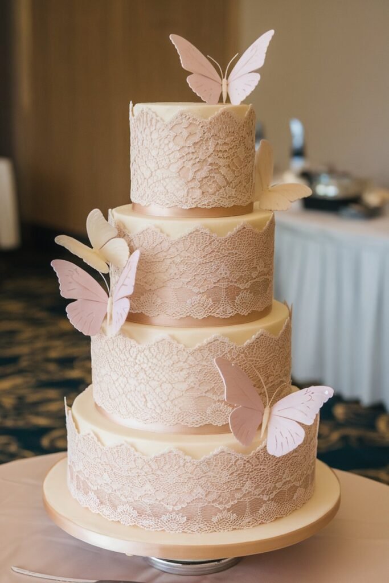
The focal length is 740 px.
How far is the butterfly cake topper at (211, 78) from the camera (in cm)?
130.7
